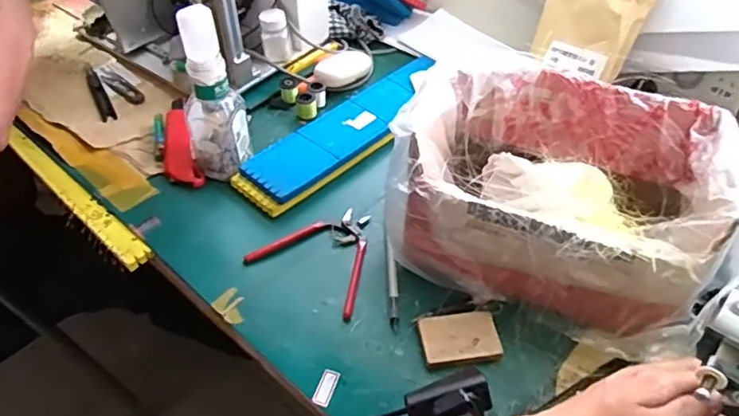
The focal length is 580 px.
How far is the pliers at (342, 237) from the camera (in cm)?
63.4
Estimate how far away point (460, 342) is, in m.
0.550
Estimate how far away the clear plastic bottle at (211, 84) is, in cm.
66.2
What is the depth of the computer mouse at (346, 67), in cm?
85.8
